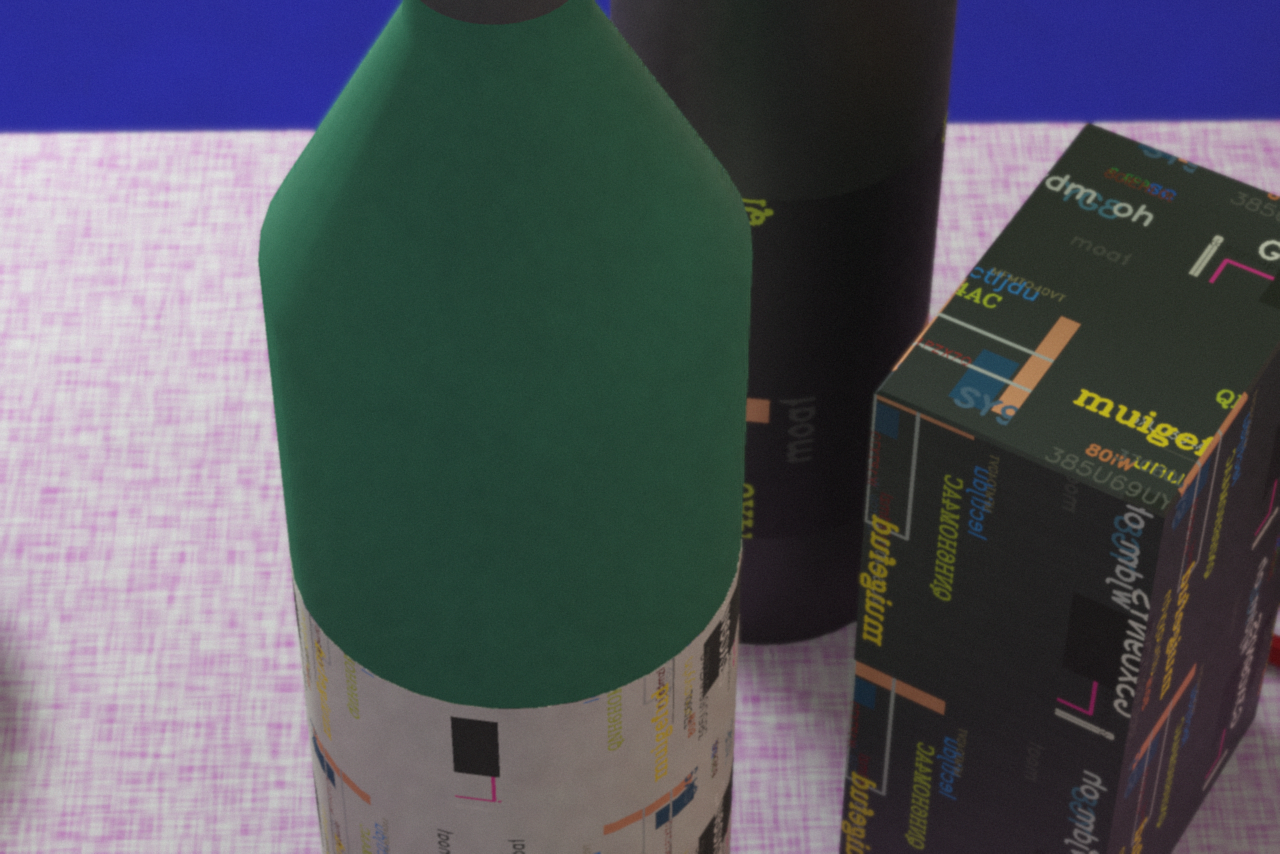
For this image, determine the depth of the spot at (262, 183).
From where the picture was taken, the spot at (262, 183) is about 95.6 centimeters away.
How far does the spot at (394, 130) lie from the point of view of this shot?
The estimated depth of the spot at (394, 130) from the camera is 56.3 centimeters.
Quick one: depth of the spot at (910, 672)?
Relative to the camera, the spot at (910, 672) sits at a depth of 72.4 centimeters.
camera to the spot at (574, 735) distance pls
The spot at (574, 735) appears at a camera distance of 63.7 centimeters.
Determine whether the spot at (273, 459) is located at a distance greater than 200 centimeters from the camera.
No
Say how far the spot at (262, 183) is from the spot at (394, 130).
The spot at (394, 130) lies at a distance from the spot at (262, 183) of about 39.9 centimeters.
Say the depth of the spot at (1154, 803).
From the viewpoint of this photo, the spot at (1154, 803) is 75.4 centimeters away.
